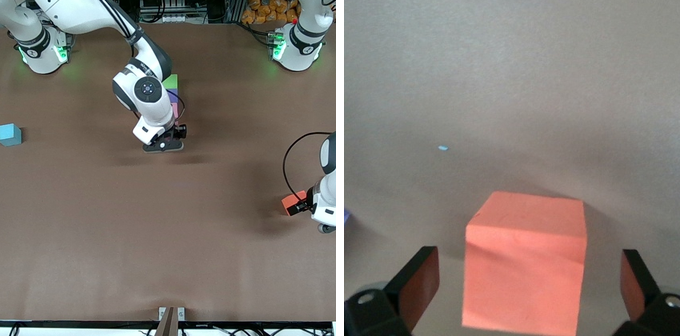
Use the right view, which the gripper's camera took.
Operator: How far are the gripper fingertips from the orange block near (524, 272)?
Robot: ~0.005 meters
